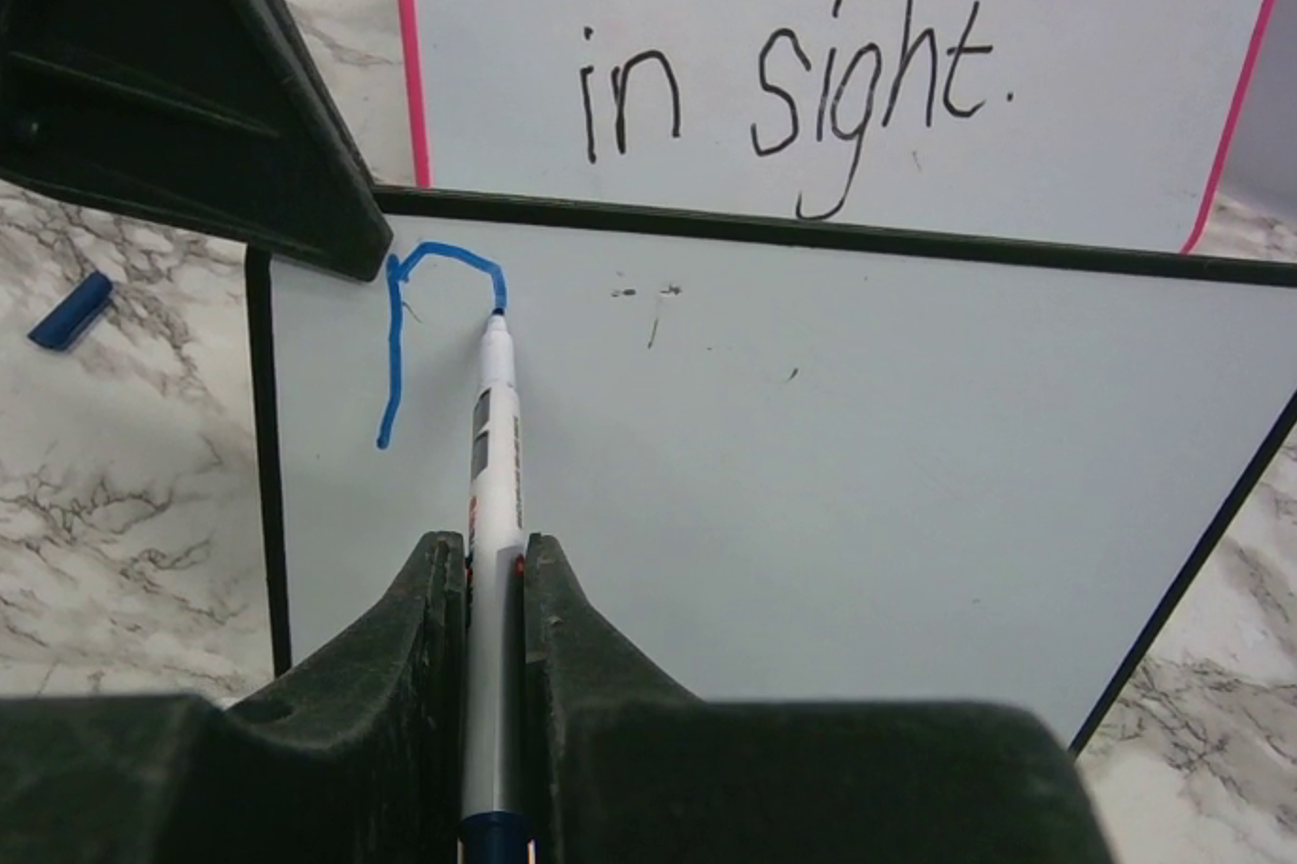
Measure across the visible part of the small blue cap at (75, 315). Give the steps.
Actual size ≈ 4.1 cm
Edge pixels: (44, 346), (110, 282)
Apparent size = √((110 − 44)² + (346 − 282)²) = 92 px
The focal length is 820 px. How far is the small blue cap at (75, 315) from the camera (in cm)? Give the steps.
Depth = focal length × actual size ÷ apparent size = 820 × 4.1 ÷ 92 = 36.5 cm
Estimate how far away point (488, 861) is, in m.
0.100
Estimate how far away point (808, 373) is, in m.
0.218
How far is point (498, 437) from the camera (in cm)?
16.6
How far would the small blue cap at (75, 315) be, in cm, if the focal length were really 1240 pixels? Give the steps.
Depth = focal length × actual size ÷ apparent size = 1240 × 4.1 ÷ 92 = 55.3 cm
